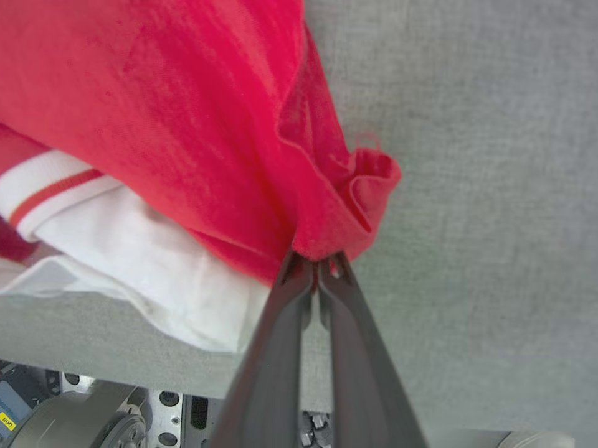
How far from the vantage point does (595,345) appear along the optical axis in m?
0.120

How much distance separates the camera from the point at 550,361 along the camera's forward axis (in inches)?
4.88

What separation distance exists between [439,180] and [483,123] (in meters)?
0.025

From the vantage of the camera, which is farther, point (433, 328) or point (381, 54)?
point (433, 328)

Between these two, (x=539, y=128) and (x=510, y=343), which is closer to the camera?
(x=539, y=128)

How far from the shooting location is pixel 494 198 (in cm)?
11.1

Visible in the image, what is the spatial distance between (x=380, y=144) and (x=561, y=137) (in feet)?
0.214

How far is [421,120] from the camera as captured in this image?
0.108 meters

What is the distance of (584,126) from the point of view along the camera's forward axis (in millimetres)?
101

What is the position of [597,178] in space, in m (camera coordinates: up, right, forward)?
(0.017, 0.111, 0.104)

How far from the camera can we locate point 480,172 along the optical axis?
0.359 feet

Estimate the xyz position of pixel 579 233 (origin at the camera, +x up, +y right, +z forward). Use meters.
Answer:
(-0.004, 0.109, 0.110)

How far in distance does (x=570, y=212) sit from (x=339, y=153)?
0.300 ft

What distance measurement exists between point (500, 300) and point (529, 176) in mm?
51

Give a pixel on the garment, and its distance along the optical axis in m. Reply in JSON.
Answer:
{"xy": [194, 93], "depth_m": 0.113}

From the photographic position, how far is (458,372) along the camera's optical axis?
5.16 inches

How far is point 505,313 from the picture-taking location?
12.0 cm
